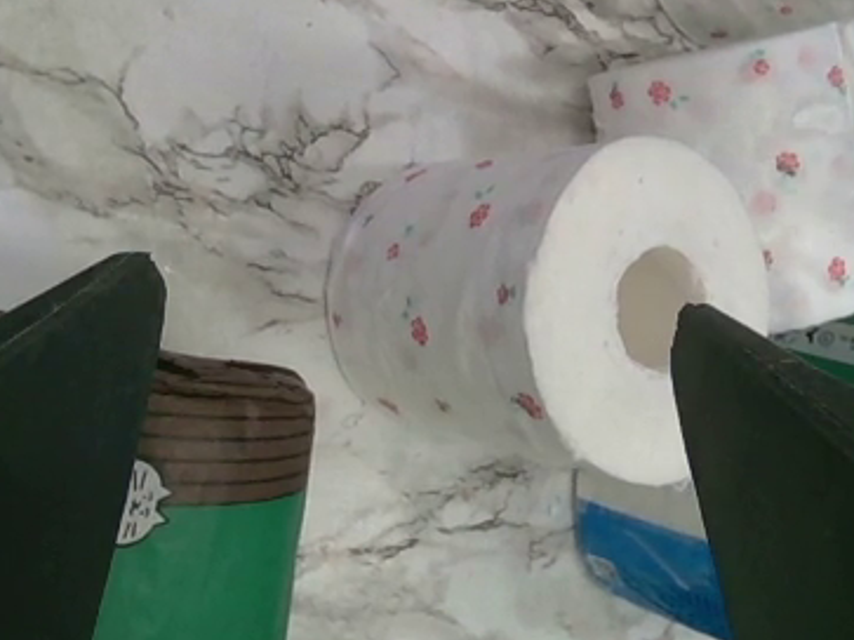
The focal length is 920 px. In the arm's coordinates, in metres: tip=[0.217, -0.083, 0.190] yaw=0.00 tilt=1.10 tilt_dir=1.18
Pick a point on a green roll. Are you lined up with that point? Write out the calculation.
Green roll: pixel (194, 577)
Spot straight below the gripper: (89, 311)
Offset right in the image ~ -0.004 m
Offset up in the image ~ -0.057 m
Image right, in the arm's axes = (cos(yaw), sin(yaw)) = (cos(0.00), sin(0.00)) = (1.000, 0.000)
Image up, in the arm's axes = (-sin(yaw), cos(yaw)) = (0.000, 1.000)
Move = offset right * image right + offset up * image up = -0.004 * (1.000, 0.000) + (-0.057) * (0.000, 1.000) = (-0.004, -0.057) m
New position = tip + move = (0.217, -0.083) + (-0.004, -0.057) = (0.213, -0.140) m
Distance to move = sqrt((-0.004)**2 + (-0.057)**2) = 0.057 m
Lined up (within 0.02 m)? 0.057 >= 0.02, so no
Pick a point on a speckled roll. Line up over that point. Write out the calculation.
Speckled roll: pixel (532, 295)
Spot straight below the gripper: (89, 311)
Offset right in the image ~ 0.087 m
Offset up in the image ~ 0.005 m
Image right, in the arm's axes = (cos(yaw), sin(yaw)) = (cos(0.00), sin(0.00)) = (1.000, 0.000)
Image up, in the arm's axes = (-sin(yaw), cos(yaw)) = (0.000, 1.000)
Move = offset right * image right + offset up * image up = 0.087 * (1.000, 0.000) + 0.005 * (0.000, 1.000) = (0.087, 0.005) m
New position = tip + move = (0.217, -0.083) + (0.087, 0.005) = (0.304, -0.078) m
Distance to move = sqrt(0.087**2 + 0.005**2) = 0.087 m
Lined up to begin with (within 0.02 m)? 0.087 >= 0.02, so no
